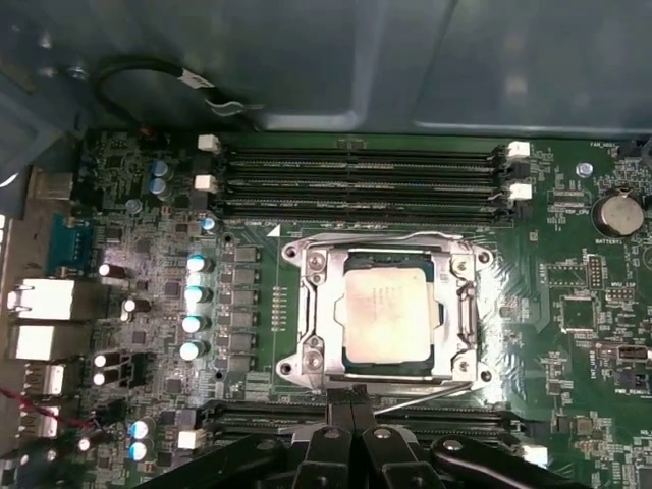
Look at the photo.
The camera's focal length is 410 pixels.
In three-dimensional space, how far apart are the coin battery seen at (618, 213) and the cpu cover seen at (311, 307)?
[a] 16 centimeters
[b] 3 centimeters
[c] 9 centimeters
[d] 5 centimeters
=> a
